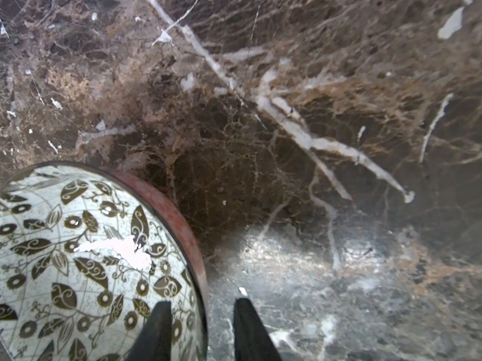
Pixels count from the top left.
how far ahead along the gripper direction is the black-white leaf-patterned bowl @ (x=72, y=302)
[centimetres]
4.3 cm along the approach axis.

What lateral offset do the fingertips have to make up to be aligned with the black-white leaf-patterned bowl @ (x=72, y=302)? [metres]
For the black-white leaf-patterned bowl @ (x=72, y=302): 0.076 m left.

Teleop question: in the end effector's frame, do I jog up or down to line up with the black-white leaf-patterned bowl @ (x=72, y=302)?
To aim directly at the black-white leaf-patterned bowl @ (x=72, y=302), the end effector must shift, in its own frame, down.

